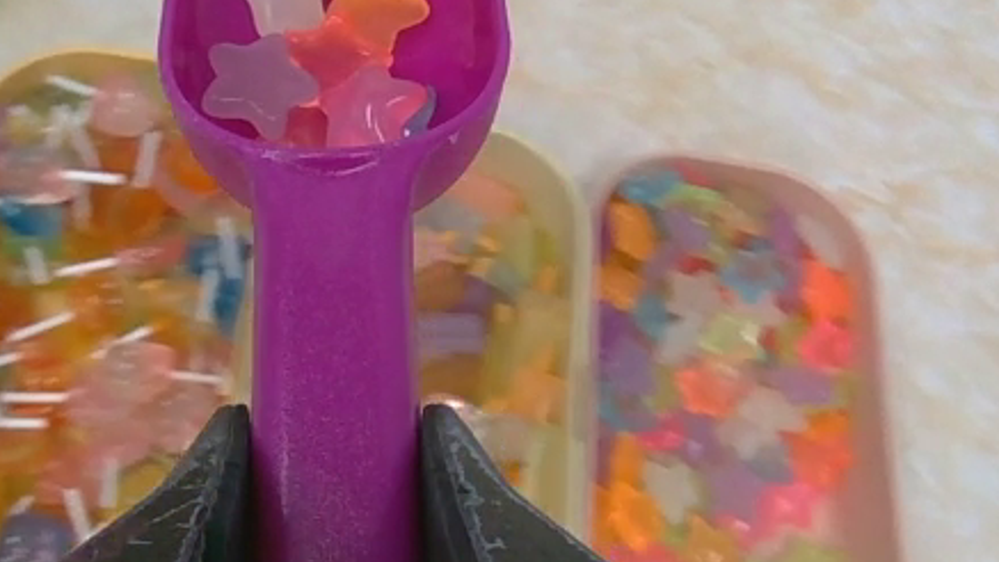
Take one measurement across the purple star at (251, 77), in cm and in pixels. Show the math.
Physical size ~ 1.9 cm
Edges: (211, 60), (308, 102)
Size in the image = sqrt((308 - 211)**2 + (102 - 60)**2) = 106 px
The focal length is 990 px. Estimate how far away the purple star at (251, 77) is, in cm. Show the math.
Distance = focal length * physical size / size in the image = 990 * 1.9 / 106 = 17.7 cm
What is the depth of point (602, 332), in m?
0.32
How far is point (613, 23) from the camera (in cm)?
42.0
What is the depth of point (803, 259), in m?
0.34
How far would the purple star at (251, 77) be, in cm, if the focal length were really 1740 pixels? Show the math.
Distance = focal length * physical size / size in the image = 1740 * 1.9 / 106 = 31.2 cm
